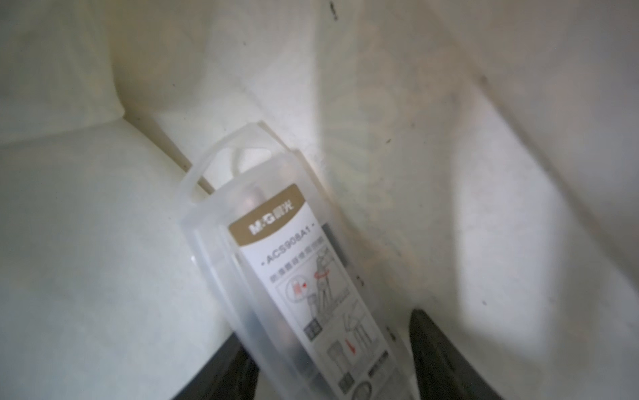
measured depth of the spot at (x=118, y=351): 0.081 metres
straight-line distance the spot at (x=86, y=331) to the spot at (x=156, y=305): 0.018 metres
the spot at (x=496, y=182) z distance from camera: 0.078 metres
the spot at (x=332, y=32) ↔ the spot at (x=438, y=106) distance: 0.045 metres
